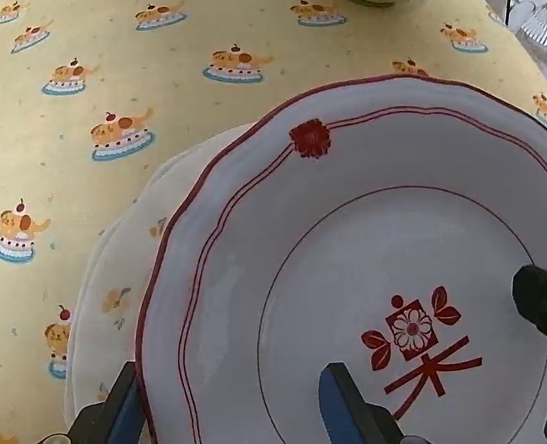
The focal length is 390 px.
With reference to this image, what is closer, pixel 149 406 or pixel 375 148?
pixel 149 406

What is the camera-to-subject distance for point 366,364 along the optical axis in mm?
121

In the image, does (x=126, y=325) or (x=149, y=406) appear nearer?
(x=149, y=406)

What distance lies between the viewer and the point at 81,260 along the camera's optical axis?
0.17 metres

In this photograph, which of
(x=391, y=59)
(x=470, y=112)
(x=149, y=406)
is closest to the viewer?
(x=149, y=406)

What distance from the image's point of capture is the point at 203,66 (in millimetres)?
226

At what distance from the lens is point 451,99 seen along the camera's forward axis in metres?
0.11

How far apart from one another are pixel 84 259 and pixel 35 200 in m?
0.05

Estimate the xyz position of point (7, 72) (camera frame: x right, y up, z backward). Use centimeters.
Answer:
(-20.3, 12.7, -23.5)

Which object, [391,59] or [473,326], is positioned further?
[391,59]

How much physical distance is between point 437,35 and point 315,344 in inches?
9.91

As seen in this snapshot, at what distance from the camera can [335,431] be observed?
0.301ft

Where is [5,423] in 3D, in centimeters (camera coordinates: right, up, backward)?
(-13.2, -9.7, -13.8)

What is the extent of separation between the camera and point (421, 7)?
266mm

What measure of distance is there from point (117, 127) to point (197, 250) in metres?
0.14

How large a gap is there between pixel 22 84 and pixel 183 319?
0.785 feet

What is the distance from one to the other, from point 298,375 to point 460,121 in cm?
10.0

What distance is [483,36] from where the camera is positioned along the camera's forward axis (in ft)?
0.85

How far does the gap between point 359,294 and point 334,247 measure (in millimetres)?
18

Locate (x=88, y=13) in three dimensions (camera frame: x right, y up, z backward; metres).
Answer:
(-0.145, 0.179, -0.259)

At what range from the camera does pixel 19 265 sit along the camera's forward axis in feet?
0.56

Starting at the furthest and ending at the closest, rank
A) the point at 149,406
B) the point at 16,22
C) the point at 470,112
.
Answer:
the point at 16,22
the point at 470,112
the point at 149,406

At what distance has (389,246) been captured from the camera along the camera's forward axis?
0.414 feet
